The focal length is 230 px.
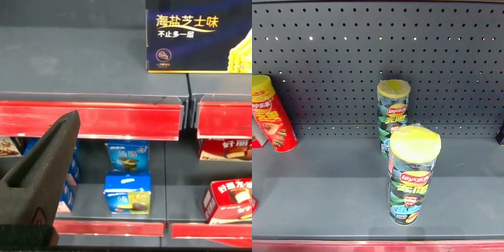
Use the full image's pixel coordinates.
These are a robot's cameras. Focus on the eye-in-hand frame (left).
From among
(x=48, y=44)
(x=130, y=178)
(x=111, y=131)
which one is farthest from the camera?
(x=130, y=178)

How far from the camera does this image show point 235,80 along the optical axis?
232mm

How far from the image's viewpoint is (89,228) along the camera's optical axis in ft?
1.830

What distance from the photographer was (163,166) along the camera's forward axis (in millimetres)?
611

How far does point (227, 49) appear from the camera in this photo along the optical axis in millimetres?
219

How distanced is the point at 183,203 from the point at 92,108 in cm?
41.0

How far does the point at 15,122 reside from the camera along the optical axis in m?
0.260

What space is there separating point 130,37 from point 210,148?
0.394 m

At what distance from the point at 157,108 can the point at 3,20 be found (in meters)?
0.278

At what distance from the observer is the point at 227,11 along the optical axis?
193mm

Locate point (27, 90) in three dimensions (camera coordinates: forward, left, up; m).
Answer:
(0.254, 0.103, 0.037)

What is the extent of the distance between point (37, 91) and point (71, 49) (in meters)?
0.078

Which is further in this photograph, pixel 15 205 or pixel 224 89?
pixel 224 89

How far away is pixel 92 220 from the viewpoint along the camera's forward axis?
542mm

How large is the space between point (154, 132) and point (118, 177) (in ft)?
0.847

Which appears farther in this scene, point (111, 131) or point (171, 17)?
point (111, 131)

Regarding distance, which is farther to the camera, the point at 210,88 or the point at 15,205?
the point at 210,88

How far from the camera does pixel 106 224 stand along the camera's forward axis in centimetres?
54.2

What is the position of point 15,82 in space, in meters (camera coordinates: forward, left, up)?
(0.264, 0.119, 0.048)

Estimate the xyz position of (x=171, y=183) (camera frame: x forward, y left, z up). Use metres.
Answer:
(0.582, -0.117, -0.147)

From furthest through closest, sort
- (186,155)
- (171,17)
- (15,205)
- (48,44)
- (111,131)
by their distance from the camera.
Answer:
(186,155)
(48,44)
(111,131)
(171,17)
(15,205)

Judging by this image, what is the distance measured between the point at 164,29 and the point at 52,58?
0.145 metres

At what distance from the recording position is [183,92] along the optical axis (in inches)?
9.02
